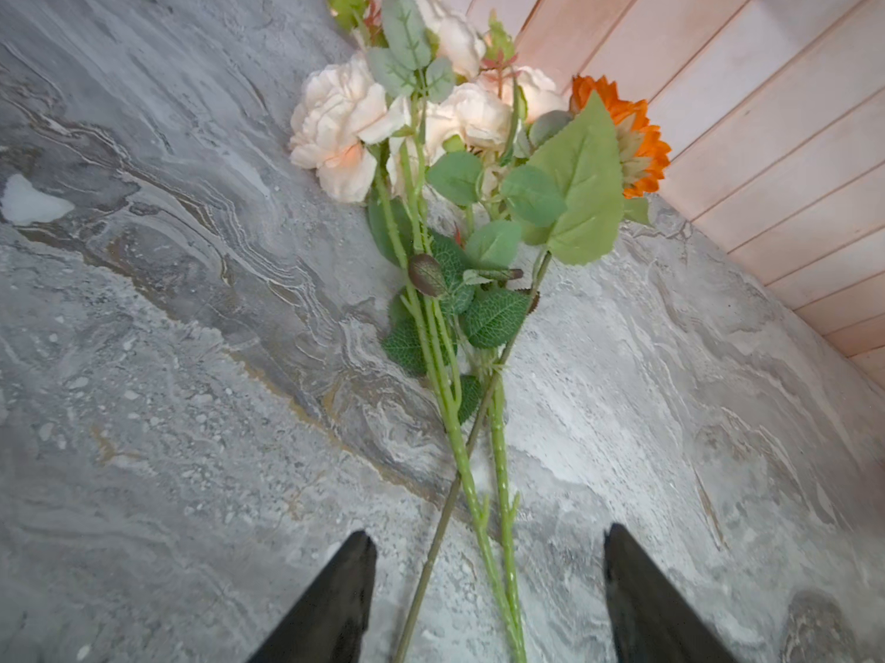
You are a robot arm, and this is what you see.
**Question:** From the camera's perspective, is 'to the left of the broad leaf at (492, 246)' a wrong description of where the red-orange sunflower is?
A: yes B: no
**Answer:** A

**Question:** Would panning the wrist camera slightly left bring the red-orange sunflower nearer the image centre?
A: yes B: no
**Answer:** B

